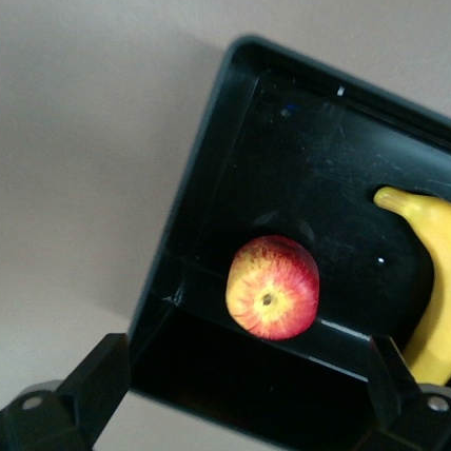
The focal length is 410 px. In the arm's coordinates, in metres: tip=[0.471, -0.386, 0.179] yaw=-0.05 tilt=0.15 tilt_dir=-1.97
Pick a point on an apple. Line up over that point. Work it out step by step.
Apple: at (274, 279)
Where the gripper would land: (269, 247)
Offset right in the image ≈ 0.005 m
Offset up in the image ≈ -0.018 m
Image right, in the arm's axes = (cos(yaw), sin(yaw)) = (cos(-0.05), sin(-0.05)) = (0.999, -0.050)
Image up, in the arm's axes = (-sin(yaw), cos(yaw)) = (0.050, 0.999)
Move = offset right × image right + offset up × image up = 0.005 × (0.999, -0.050) + (-0.018) × (0.050, 0.999) = (0.004, -0.018) m
Target = tip + move = (0.471, -0.386) + (0.004, -0.018) = (0.475, -0.404) m
Length of the move = √(0.004² + (-0.018)²) = 0.018 m
Already lined up (within 0.02 m)? 0.018 < 0.02, so yes
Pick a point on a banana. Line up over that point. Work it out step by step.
Banana: at (445, 334)
Where the gripper would land: (269, 247)
Offset right in the image ≈ 0.136 m
Offset up in the image ≈ -0.075 m
Image right, in the arm's axes = (cos(yaw), sin(yaw)) = (cos(-0.05), sin(-0.05)) = (0.999, -0.050)
Image up, in the arm's axes = (-sin(yaw), cos(yaw)) = (0.050, 0.999)
Move = offset right × image right + offset up × image up = 0.136 × (0.999, -0.050) + (-0.075) × (0.050, 0.999) = (0.132, -0.082) m
Target = tip + move = (0.471, -0.386) + (0.132, -0.082) = (0.603, -0.468) m
Length of the move = √(0.132² + (-0.082)²) = 0.155 m
Already lined up (within 0.02 m)? 0.155 ≥ 0.02, so no
